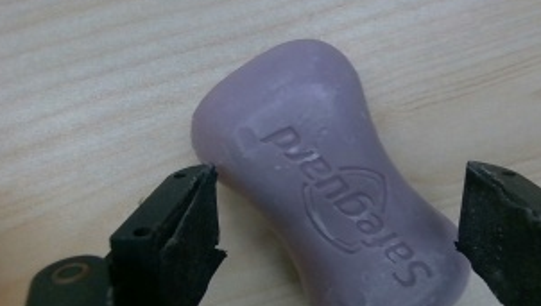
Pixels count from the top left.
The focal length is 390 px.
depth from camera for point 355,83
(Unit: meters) 0.109 meters
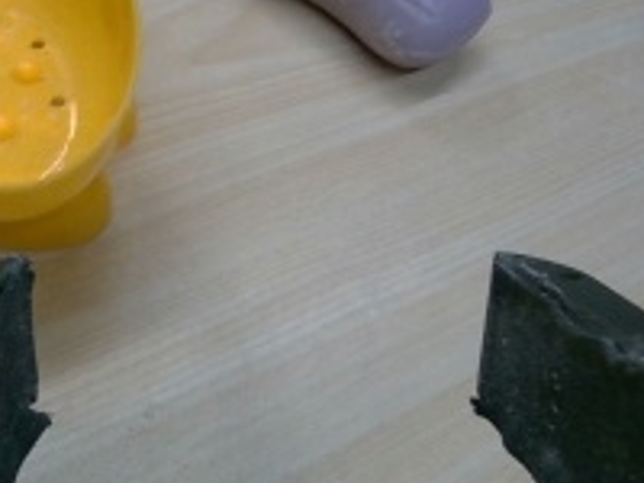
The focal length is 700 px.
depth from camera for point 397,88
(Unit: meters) 0.251 meters
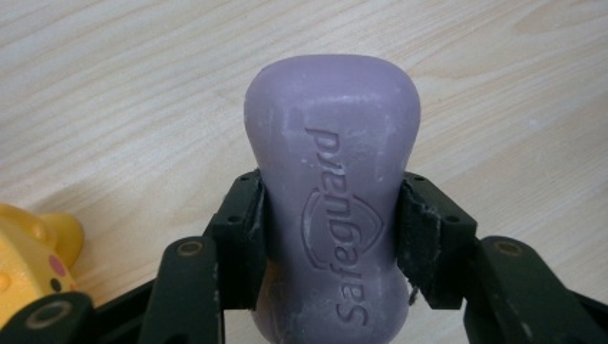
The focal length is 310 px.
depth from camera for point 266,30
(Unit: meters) 0.179 meters
